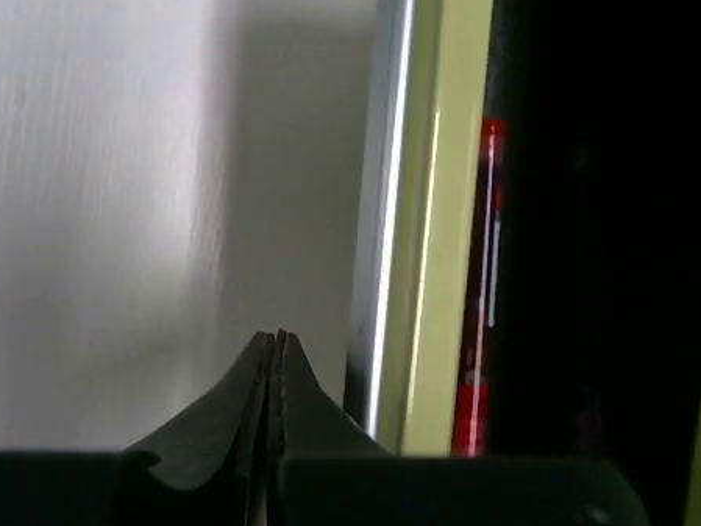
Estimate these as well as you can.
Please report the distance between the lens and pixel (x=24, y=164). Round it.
approximately 0.22 m
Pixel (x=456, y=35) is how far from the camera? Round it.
approximately 0.12 m
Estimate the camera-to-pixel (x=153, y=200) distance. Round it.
approximately 0.24 m
